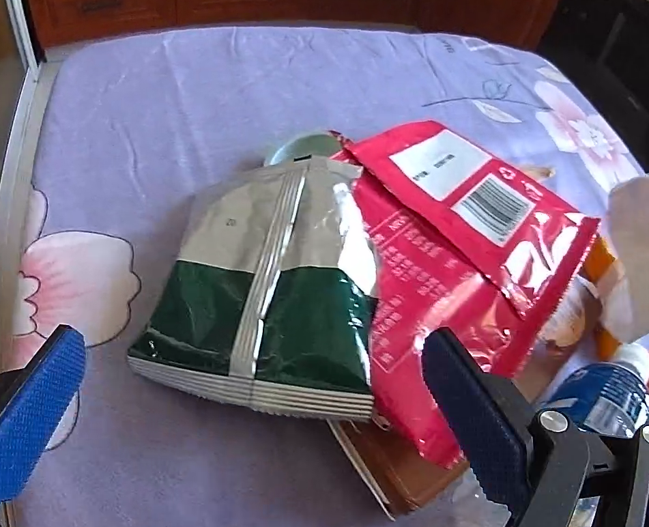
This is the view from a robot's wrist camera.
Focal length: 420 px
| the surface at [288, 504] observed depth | 0.159 m |
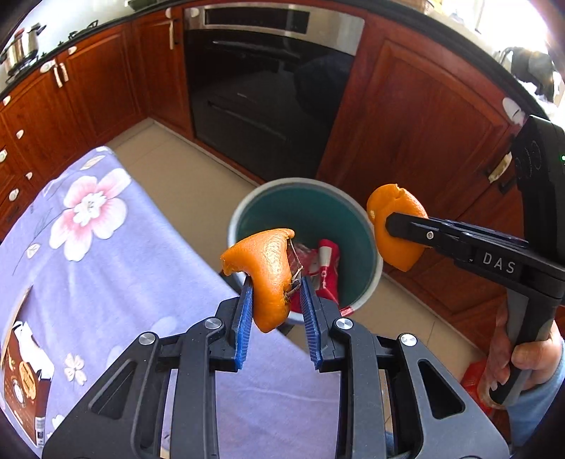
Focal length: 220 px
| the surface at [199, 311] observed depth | 0.188 m |
